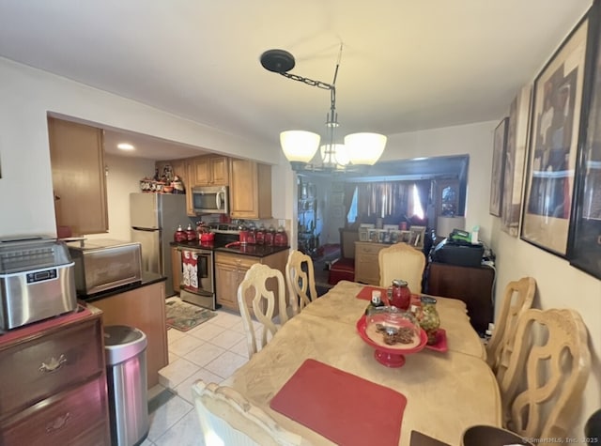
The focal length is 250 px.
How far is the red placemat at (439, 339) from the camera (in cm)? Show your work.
Endpoints: (440, 328), (440, 352)
True size ≈ 12.8 cm
Size in the image = 352 - 328 = 24 px
Distance from the camera = focal length × true size / size in the image = 250 × 12.8 / 24 = 133.3 cm
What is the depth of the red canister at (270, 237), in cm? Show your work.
Endpoints: (271, 227), (269, 245)
True size ≈ 26.1 cm
Size in the image = √((271 - 269)² + (245 - 227)²) = 18 px
Distance from the camera = focal length × true size / size in the image = 250 × 26.1 / 18 = 362.5 cm
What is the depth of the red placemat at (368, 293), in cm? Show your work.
Endpoints: (357, 294), (386, 298)
True size ≈ 24.7 cm
Size in the image = √((386 - 357)² + (298 - 294)²) = 29 px
Distance from the camera = focal length × true size / size in the image = 250 × 24.7 / 29 = 212.9 cm
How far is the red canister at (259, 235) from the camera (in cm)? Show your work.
Endpoints: (260, 228), (260, 244)
True size ≈ 24.3 cm
Size in the image = 244 - 228 = 16 px
Distance from the camera = focal length × true size / size in the image = 250 × 24.3 / 16 = 379.7 cm
